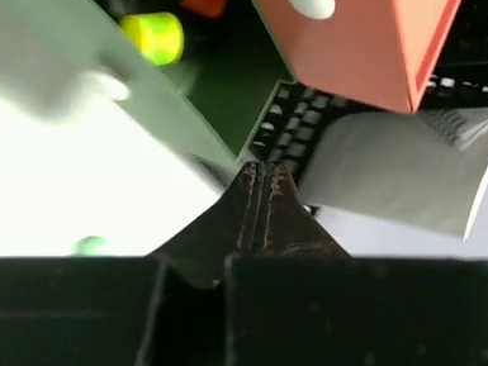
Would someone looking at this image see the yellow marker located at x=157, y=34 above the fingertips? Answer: yes
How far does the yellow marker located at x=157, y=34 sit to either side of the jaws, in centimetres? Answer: left: 5.8
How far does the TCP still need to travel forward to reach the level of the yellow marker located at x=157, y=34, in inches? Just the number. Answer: 4.1
